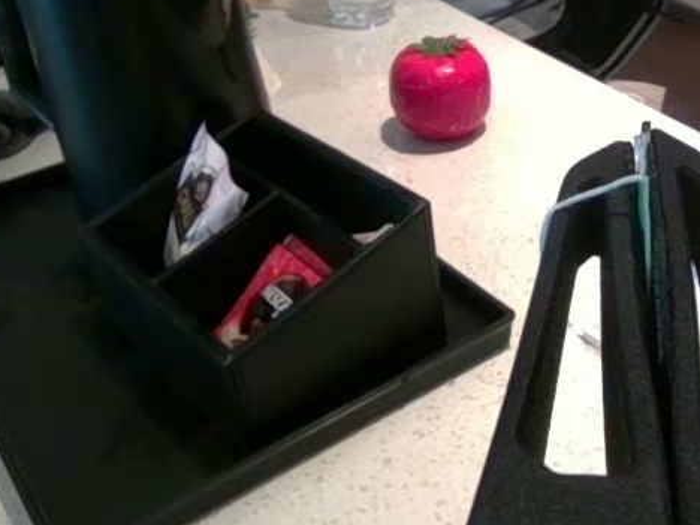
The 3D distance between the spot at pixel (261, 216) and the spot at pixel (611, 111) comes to 33.0cm.
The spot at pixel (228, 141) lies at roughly 60.0cm from the camera.
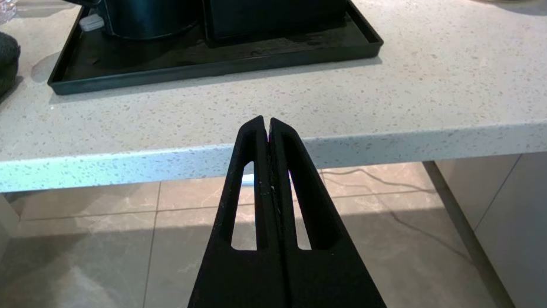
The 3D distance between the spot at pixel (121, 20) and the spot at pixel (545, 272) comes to 108.4cm.
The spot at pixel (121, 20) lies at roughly 44.4cm from the camera.
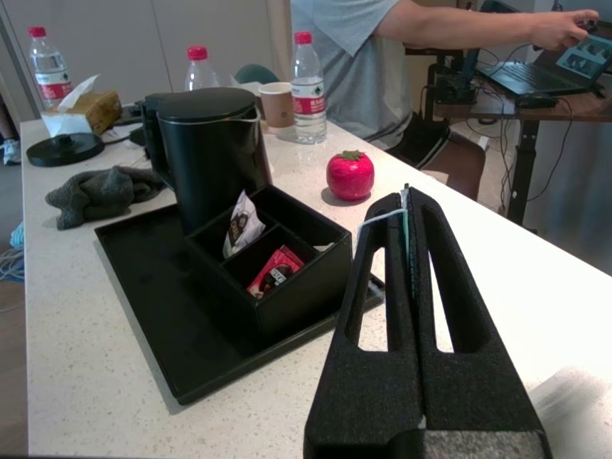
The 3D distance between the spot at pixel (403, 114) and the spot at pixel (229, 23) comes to 121.7cm.
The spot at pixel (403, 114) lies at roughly 139.9cm from the camera.
